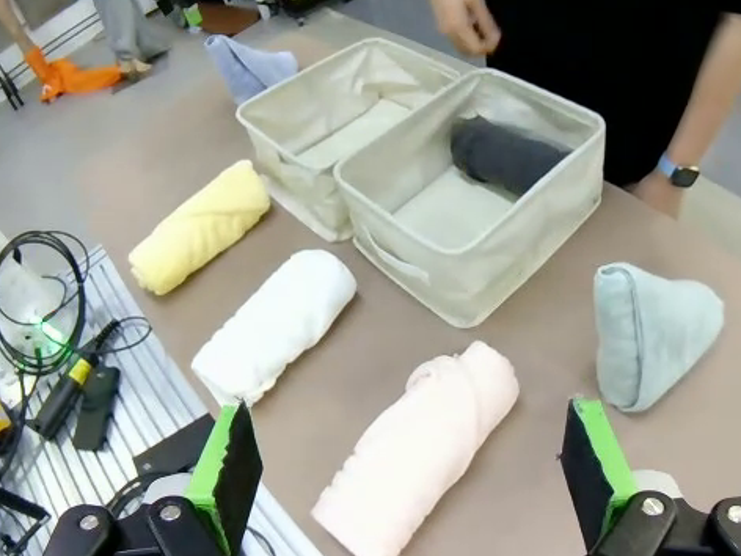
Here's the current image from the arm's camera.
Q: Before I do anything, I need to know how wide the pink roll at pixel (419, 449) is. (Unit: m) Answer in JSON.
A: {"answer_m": 0.10}
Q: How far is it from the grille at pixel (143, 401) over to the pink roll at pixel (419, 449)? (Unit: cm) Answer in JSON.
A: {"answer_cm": 55}
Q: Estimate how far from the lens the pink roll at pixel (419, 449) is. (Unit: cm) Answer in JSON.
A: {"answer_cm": 50}
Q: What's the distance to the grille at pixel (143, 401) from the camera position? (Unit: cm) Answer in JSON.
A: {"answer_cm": 83}
